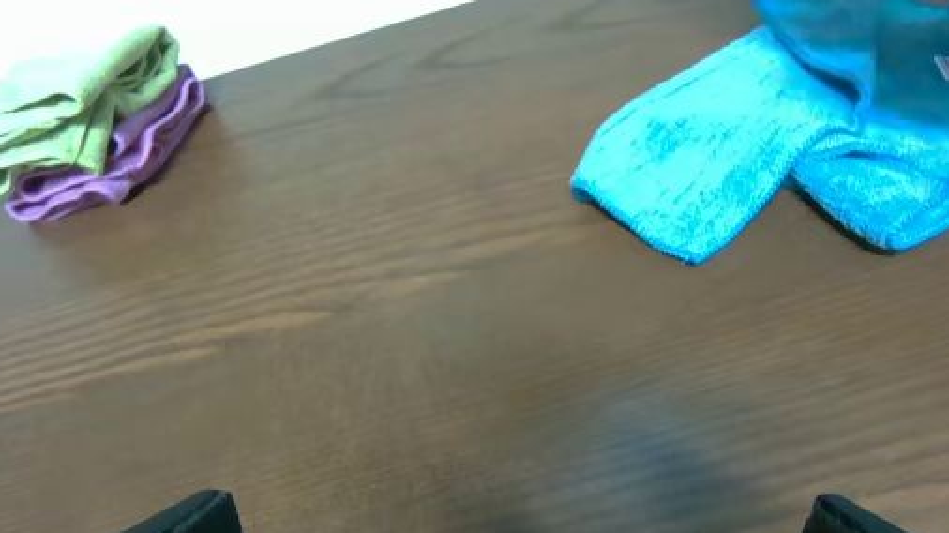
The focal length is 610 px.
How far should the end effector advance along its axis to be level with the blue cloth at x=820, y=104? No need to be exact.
27 cm

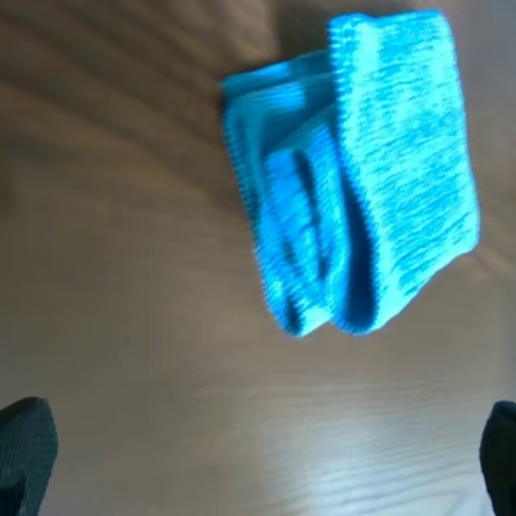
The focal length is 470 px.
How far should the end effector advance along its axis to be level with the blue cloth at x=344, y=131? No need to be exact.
10 cm

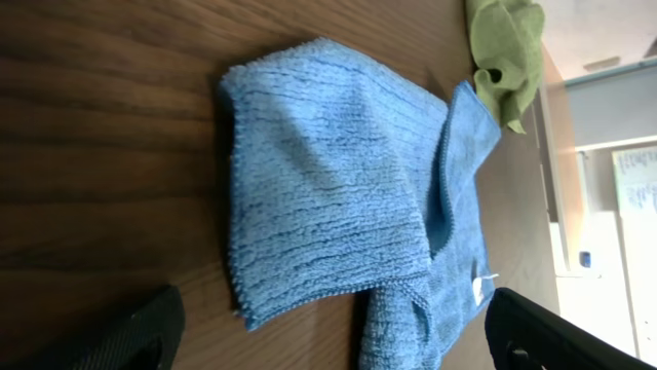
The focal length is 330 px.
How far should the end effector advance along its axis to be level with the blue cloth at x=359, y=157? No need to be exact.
7 cm

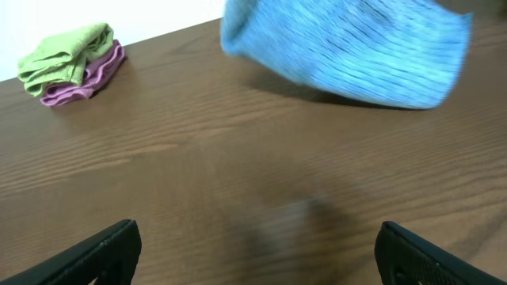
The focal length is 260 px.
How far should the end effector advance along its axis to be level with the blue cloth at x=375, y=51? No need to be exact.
20 cm

